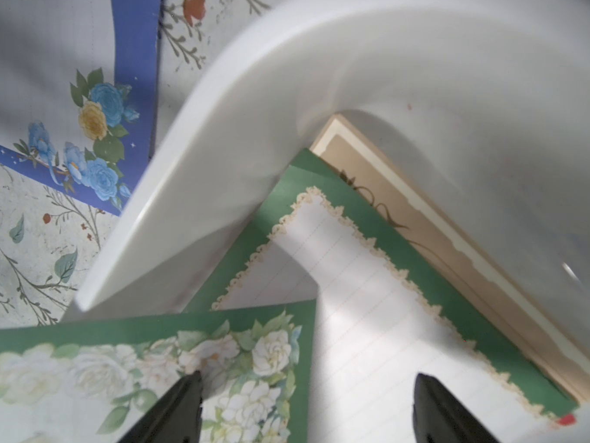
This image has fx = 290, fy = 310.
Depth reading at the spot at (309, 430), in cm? Looks like 13.6 cm.
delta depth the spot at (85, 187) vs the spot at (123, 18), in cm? Roughly 3.7 cm farther from the camera.
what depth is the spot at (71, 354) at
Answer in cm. It's roughly 8.3 cm from the lens.
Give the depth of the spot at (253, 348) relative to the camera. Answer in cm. 10.4 cm.
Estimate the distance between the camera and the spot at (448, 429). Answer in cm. The camera is 7.7 cm from the spot at (448, 429).
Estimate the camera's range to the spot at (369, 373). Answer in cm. That's 12.0 cm.
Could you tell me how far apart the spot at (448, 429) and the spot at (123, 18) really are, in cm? That's roughly 19.2 cm.
